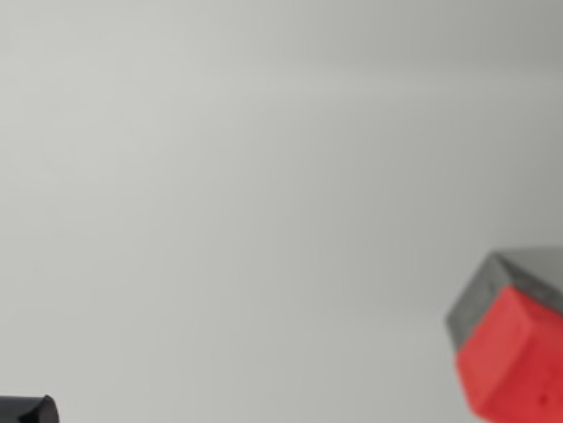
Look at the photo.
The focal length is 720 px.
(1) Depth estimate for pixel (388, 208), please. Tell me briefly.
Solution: Approximately 43.0 cm.
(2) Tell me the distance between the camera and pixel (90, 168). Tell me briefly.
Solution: Estimated at 43.7 cm.
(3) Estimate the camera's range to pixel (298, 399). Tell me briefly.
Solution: Roughly 46.5 cm.
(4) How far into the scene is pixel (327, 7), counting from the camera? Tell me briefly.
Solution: 40.4 cm or so.
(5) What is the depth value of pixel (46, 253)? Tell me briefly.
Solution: Somewhere near 45.2 cm.
